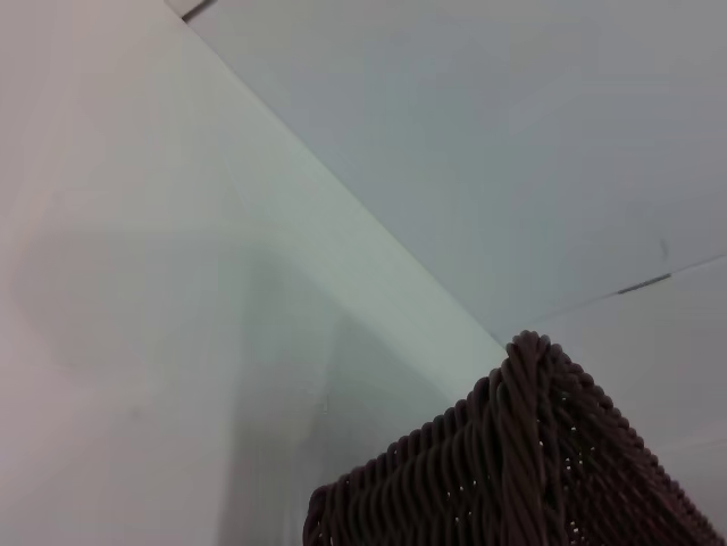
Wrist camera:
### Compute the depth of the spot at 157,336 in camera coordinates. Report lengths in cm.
27.2 cm, roughly.

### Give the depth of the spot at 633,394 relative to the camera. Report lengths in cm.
62.9 cm, roughly.

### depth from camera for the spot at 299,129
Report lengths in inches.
I'd say 17.2 in.

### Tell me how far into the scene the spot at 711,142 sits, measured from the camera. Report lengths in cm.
Depth: 42.4 cm.

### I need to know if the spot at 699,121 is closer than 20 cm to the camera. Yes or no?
No.

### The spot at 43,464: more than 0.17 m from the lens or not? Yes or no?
Yes.

